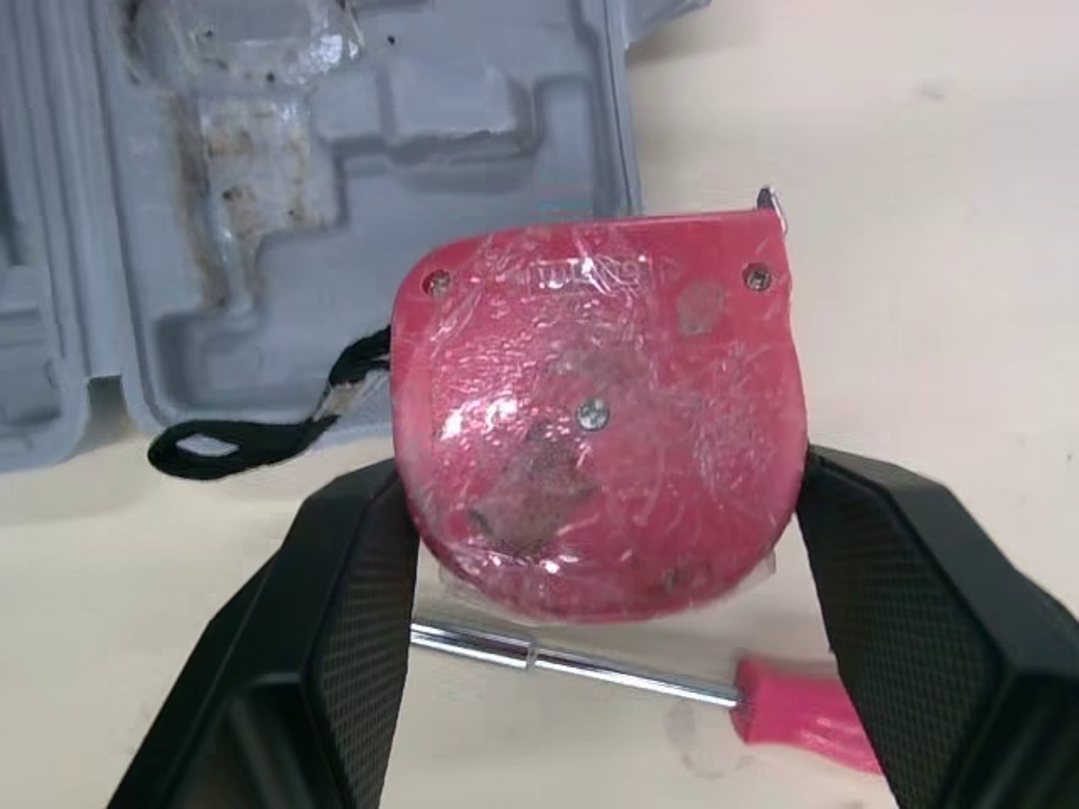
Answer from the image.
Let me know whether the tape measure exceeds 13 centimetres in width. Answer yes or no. no
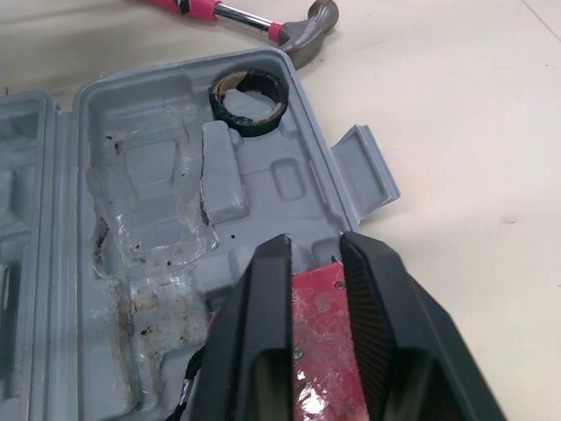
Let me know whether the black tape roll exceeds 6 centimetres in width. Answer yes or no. no
